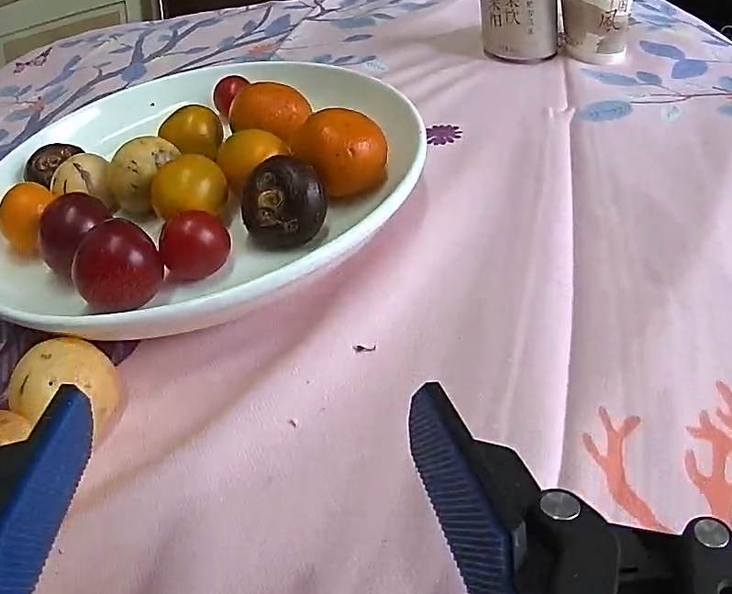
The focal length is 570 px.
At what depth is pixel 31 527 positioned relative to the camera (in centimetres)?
7.5

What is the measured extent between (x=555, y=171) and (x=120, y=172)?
227 millimetres

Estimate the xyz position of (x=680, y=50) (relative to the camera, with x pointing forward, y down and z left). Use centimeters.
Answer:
(39.1, -19.3, -27.6)

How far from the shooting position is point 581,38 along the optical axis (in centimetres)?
39.4

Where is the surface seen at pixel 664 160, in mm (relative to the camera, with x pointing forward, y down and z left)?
(277, -70, -170)

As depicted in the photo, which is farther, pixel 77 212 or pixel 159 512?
pixel 77 212

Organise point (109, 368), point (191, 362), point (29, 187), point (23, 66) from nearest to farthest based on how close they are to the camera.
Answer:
point (109, 368) < point (191, 362) < point (29, 187) < point (23, 66)

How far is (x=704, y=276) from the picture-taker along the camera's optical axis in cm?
21.2

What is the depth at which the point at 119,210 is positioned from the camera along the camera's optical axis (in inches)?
11.21

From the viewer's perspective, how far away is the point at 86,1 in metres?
1.10

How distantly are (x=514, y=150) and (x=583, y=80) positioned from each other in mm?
122

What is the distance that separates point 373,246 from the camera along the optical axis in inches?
10.06

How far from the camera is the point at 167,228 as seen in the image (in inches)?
8.88

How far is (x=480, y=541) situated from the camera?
83mm

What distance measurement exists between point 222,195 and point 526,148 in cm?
17.4

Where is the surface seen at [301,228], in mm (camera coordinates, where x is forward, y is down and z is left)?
(240, -29, 28)

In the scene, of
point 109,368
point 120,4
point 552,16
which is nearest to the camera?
point 109,368

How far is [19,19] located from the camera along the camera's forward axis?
3.709 feet

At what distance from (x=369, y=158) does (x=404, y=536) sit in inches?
6.64

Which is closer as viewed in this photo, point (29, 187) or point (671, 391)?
point (671, 391)

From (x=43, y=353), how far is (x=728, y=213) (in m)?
0.31

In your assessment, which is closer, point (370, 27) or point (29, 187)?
point (29, 187)

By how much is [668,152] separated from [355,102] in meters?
0.19
